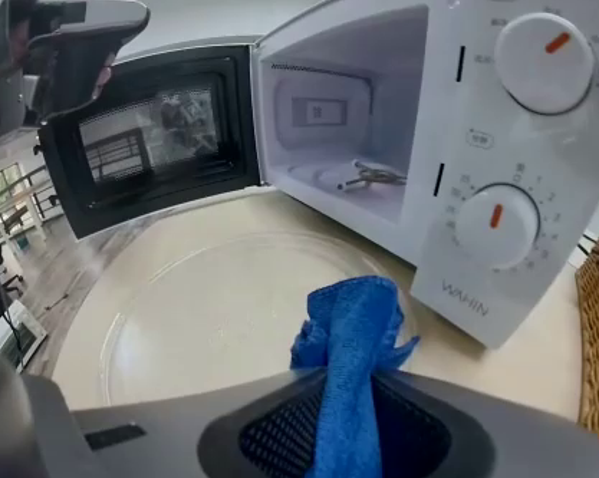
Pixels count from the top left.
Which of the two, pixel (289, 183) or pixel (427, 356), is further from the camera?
Pixel (289, 183)
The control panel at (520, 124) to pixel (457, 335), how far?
15.9 centimeters
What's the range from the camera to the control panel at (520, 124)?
6.7 centimeters
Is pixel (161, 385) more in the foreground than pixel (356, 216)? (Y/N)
Y
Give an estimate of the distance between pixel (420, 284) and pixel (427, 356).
5.6 centimeters
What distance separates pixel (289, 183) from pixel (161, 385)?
30.0 centimeters
